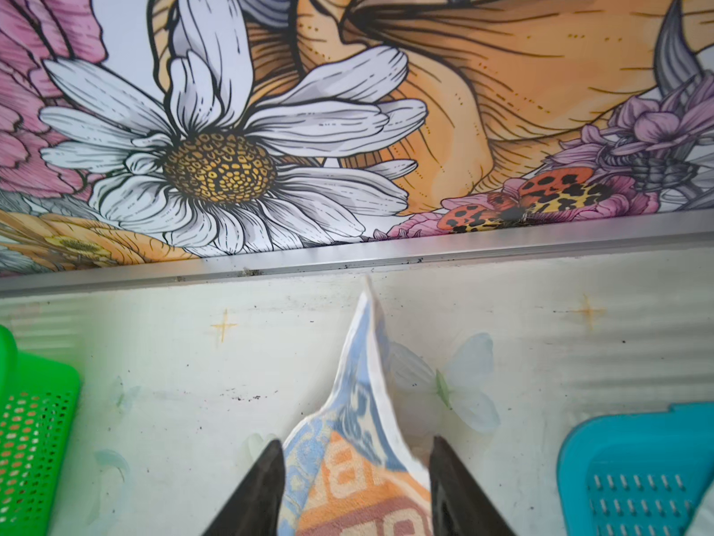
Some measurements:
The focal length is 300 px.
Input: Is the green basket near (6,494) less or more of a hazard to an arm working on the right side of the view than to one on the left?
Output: Less
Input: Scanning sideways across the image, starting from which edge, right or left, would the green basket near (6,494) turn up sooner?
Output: Left
